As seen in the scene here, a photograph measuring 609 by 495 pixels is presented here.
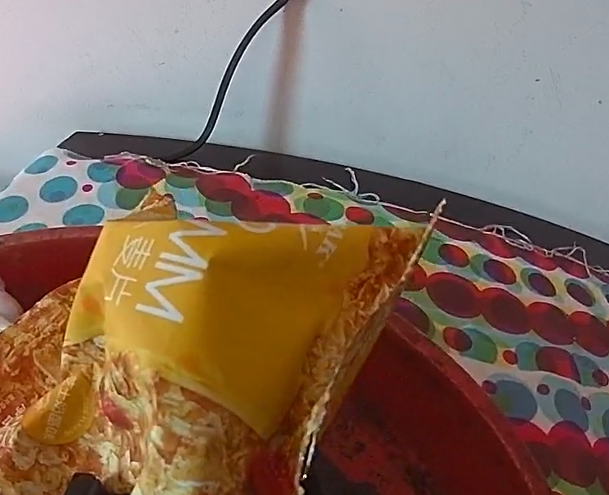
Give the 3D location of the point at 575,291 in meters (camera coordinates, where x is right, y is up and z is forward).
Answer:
(0.176, -0.018, 0.289)

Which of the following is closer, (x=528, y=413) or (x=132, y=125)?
(x=528, y=413)

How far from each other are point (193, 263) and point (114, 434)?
0.044 metres

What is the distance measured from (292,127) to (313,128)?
0.014 meters

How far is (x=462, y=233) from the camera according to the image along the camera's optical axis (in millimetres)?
312

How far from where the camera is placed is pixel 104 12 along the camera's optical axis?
1.020ft

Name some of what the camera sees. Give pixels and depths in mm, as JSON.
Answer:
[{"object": "red tray", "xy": [446, 457], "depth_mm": 166}]

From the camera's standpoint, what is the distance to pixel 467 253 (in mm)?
296

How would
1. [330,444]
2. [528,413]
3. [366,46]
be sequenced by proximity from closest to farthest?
1. [330,444]
2. [528,413]
3. [366,46]

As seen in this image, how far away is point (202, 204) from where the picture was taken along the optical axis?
29.1cm

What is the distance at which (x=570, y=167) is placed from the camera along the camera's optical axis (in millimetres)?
333

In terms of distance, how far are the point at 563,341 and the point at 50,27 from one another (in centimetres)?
39.7

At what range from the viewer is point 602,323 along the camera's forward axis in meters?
0.271

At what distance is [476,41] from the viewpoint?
0.972 ft

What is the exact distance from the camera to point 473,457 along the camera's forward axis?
0.157m

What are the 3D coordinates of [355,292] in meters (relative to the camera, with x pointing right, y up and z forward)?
(0.011, -0.009, 0.104)

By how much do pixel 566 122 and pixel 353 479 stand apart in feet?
0.930

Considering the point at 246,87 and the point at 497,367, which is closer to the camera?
the point at 497,367
